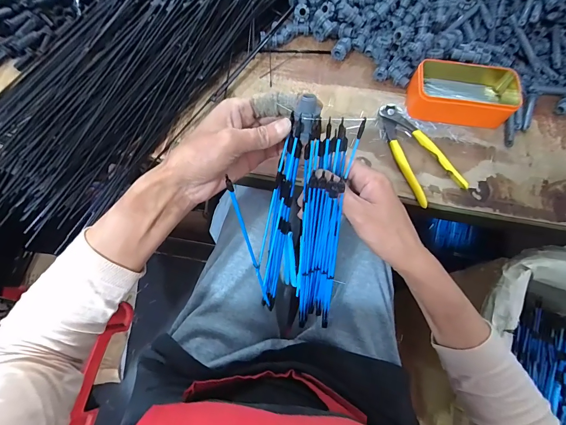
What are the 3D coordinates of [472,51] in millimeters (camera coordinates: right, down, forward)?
(279, -236, 451)

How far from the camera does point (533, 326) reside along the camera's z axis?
0.595 m

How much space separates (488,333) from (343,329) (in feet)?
0.663

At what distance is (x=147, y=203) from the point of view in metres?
0.279

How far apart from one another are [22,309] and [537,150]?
0.671 meters

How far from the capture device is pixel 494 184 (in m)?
0.433

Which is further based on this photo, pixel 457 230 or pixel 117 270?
pixel 457 230

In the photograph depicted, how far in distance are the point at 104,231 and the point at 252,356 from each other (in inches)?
10.51

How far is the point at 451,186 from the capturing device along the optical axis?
0.433 m

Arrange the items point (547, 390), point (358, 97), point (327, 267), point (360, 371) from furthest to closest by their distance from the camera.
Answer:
point (547, 390), point (358, 97), point (360, 371), point (327, 267)

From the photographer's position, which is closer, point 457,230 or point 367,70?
point 367,70

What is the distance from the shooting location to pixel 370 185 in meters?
0.292

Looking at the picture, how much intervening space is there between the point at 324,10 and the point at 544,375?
767mm

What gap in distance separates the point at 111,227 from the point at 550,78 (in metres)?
0.646

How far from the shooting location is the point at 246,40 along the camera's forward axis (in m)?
0.484

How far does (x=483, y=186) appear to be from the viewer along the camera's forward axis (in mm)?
432

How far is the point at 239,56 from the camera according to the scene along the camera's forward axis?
0.486 metres

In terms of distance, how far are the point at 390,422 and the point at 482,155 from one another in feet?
1.305

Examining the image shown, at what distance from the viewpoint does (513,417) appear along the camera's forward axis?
28.5 cm

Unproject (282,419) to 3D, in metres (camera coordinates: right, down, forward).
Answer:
(0.000, 0.176, 0.261)

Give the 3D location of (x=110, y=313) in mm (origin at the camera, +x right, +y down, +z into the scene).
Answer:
(-180, 105, 319)

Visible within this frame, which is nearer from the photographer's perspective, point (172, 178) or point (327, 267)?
point (172, 178)

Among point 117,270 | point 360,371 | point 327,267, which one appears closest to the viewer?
point 117,270
